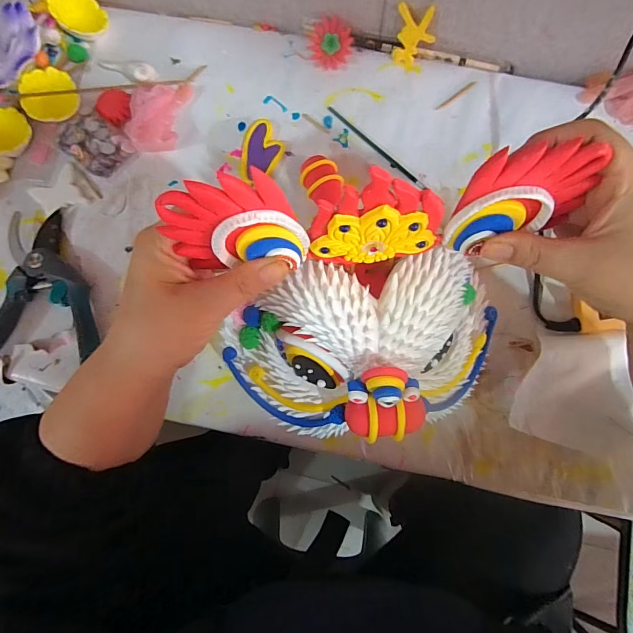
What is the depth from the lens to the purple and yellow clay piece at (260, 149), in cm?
41.1
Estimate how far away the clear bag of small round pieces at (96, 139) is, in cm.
41.2
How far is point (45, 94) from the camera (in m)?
0.395
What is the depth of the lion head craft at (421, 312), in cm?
25.5
